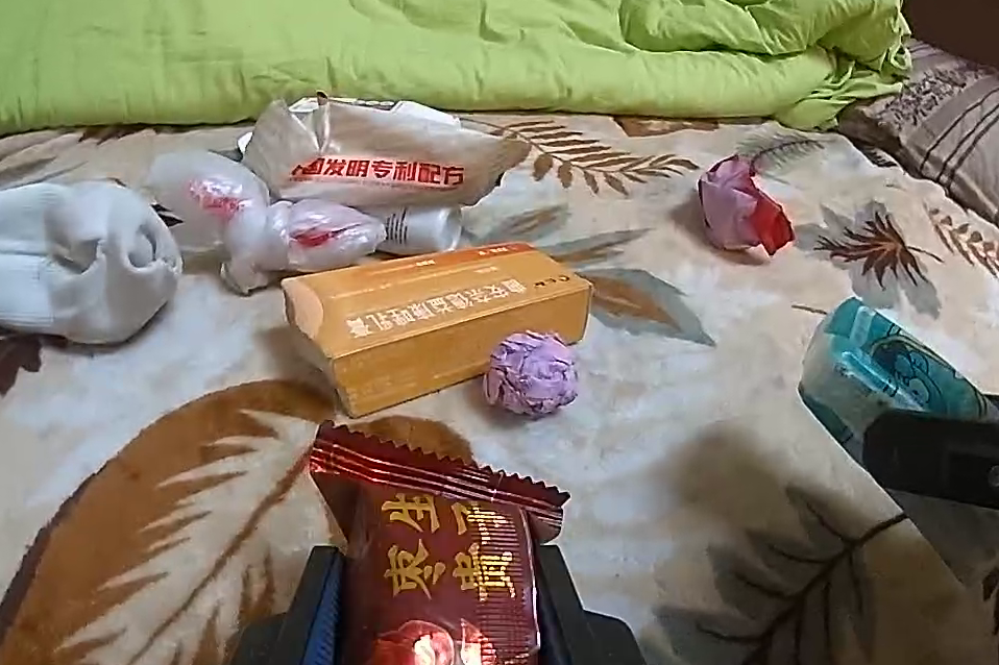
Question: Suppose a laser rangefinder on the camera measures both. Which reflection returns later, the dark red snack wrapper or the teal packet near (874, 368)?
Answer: The teal packet.

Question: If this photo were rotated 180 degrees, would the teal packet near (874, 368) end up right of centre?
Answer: No.

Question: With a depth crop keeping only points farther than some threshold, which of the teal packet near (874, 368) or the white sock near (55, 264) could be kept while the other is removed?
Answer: The white sock.

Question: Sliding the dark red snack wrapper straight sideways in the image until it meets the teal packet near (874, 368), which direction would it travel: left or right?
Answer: Right.

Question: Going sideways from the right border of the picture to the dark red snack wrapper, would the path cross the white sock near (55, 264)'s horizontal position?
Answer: No.

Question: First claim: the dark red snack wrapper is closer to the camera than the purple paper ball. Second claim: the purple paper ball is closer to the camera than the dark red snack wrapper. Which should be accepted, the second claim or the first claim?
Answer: The first claim.

